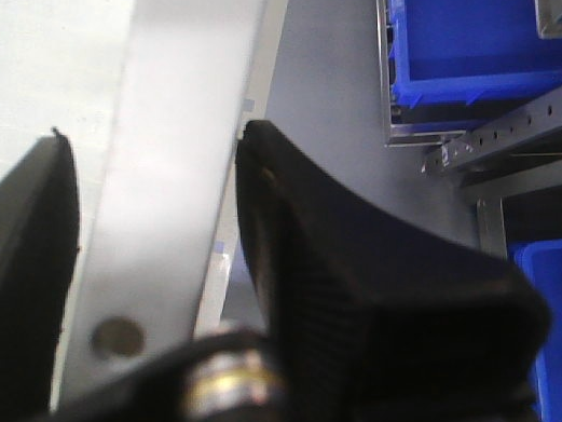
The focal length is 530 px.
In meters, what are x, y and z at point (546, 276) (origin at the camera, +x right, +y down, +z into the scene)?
(0.416, 0.103, 0.838)

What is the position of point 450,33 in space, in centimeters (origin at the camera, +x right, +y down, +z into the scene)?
(32.5, -34.0, 100.5)

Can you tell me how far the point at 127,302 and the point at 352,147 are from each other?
1031mm

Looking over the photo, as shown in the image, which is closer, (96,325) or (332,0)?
(96,325)

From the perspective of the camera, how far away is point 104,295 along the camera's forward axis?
99mm

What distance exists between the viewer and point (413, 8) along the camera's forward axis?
3.311 ft

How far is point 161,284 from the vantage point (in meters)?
0.099

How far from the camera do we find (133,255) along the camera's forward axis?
0.100m

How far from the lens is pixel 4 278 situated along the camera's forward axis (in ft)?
0.250

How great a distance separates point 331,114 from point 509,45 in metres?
0.362

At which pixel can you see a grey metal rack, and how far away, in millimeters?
(552, 118), 604 millimeters

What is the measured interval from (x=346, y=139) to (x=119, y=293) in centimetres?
103.4

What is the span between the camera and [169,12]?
0.327ft

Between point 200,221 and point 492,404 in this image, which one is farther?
point 200,221

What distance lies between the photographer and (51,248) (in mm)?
101

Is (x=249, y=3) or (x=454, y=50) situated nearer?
(x=249, y=3)

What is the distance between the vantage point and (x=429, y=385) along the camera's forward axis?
64mm

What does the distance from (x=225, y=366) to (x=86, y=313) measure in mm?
43
